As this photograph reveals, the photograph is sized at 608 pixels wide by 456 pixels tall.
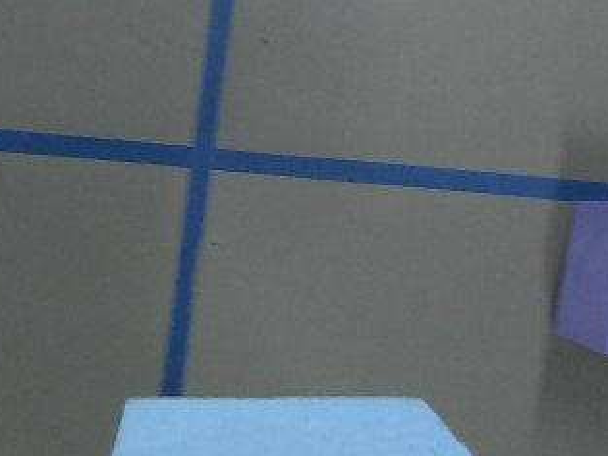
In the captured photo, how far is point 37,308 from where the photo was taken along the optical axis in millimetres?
395

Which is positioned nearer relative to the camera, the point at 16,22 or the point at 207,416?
the point at 207,416

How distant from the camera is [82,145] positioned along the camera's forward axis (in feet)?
1.30

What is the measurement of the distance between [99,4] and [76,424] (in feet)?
0.62

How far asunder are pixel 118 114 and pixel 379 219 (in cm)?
12.7

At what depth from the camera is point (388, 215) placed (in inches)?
16.18

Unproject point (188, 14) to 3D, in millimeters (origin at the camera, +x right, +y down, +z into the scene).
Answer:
(-53, -97, 400)

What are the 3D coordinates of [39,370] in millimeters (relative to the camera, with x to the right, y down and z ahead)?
(-118, 63, 396)

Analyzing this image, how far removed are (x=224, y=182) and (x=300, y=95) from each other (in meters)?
0.05

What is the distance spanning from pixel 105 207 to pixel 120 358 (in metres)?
0.07

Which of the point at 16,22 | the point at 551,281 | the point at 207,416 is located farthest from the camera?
the point at 551,281

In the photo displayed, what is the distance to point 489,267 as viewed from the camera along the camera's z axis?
16.34 inches

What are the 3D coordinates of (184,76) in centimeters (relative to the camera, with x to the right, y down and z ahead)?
(-5.4, -6.9, 40.0)

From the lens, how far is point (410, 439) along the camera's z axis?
15.3cm

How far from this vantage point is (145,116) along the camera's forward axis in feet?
1.31

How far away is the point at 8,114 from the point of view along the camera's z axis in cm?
39.2

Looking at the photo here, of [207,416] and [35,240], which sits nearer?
[207,416]

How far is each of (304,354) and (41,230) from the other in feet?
0.43

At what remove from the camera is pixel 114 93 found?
397 mm

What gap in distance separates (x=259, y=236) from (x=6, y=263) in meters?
0.11

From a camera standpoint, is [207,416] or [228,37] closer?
[207,416]

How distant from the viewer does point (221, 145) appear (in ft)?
1.32

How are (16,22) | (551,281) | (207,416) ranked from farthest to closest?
(551,281)
(16,22)
(207,416)
